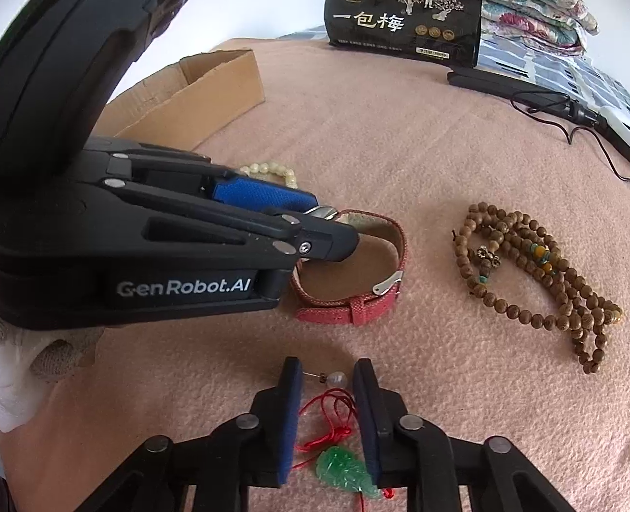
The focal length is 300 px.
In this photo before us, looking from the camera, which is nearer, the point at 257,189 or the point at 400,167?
the point at 257,189

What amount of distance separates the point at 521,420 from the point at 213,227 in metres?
0.138

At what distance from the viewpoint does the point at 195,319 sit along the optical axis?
144 mm

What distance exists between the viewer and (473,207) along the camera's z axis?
0.522ft

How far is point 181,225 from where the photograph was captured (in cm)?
6.3

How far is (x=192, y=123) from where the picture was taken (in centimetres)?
23.4

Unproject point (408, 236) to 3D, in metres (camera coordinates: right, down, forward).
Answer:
(0.051, -0.011, 0.157)

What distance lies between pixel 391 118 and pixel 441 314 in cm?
18.7

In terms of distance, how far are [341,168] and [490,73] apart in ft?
0.839

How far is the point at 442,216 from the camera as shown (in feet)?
0.534

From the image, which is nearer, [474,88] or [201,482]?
[201,482]

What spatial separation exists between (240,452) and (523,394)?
0.118 m

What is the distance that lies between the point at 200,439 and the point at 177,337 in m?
0.081

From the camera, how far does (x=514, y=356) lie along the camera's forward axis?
0.108m

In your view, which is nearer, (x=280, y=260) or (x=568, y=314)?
(x=280, y=260)

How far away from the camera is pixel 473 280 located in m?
0.127

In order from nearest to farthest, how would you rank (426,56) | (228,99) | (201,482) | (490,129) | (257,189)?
(201,482) → (257,189) → (490,129) → (228,99) → (426,56)

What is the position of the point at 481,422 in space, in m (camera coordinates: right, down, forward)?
(0.070, 0.068, 0.095)

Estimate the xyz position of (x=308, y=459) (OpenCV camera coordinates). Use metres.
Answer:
(-0.003, 0.081, 0.099)

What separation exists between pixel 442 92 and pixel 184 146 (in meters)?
0.270

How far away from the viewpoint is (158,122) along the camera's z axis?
0.202m

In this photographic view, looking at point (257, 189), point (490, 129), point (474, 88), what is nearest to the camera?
point (257, 189)

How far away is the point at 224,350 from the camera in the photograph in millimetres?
132
